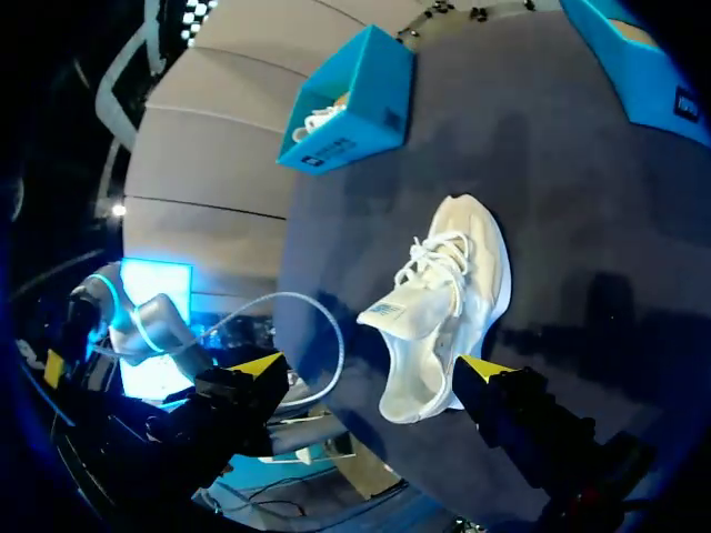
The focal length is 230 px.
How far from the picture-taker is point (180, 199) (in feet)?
4.053

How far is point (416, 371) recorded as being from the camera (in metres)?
0.258

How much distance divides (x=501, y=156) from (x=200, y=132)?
182.9 cm

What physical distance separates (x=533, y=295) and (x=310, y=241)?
23.08 inches

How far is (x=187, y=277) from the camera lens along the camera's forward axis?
1364 millimetres

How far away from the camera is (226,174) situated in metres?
1.379

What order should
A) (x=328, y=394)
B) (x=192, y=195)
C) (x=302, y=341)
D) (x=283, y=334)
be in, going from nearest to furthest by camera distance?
(x=328, y=394)
(x=302, y=341)
(x=283, y=334)
(x=192, y=195)

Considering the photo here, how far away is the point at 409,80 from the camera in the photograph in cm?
38.3

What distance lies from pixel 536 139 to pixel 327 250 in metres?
0.515

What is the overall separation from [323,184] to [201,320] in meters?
1.835

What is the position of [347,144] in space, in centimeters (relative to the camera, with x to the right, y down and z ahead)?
(-5.1, -27.0, 43.7)

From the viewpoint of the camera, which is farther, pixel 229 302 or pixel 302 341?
pixel 229 302

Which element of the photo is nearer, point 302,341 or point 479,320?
point 479,320

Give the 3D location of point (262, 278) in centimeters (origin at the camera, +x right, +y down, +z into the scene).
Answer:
(-96.2, 4.3, 191.6)

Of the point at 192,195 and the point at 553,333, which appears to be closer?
the point at 553,333

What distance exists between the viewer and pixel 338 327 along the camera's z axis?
1.647 feet

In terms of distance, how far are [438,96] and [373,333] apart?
1.571 feet

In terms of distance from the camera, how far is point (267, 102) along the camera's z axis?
52.32 inches

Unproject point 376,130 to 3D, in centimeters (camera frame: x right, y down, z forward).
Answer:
(0.8, -25.7, 36.4)

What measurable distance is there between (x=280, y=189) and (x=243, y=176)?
0.332 m

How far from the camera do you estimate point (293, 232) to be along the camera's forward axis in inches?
30.63

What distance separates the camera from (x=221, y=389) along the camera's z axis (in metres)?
0.066

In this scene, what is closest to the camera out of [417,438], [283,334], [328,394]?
[417,438]
